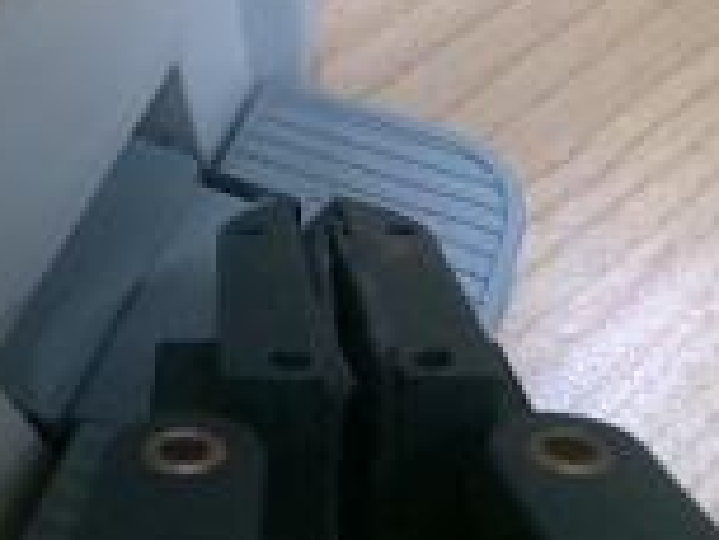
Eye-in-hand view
**Question:** the depth at pixel (697, 448) in cm?
**Answer:** Looks like 12.4 cm.

**Question:** Checking: how far is pixel (683, 260) from my camera right now in cm?
**Answer:** Around 13.6 cm.

**Question:** For this image, determine the depth of pixel (552, 129). [cm]
**Answer:** Somewhere near 14.6 cm.

**Question:** closer one? pixel (617, 86) / pixel (453, 495)
**Answer:** Pixel (453, 495), I think.

**Question:** Estimate how far from the lens pixel (632, 176) is. [cm]
**Answer:** 14.2 cm or so.

**Question:** For this image, determine the depth of pixel (716, 270). [cm]
**Answer:** Around 13.5 cm.

**Question:** I'm wondering how far pixel (632, 176) is from pixel (552, 129). [cm]
**Answer:** roughly 1.2 cm

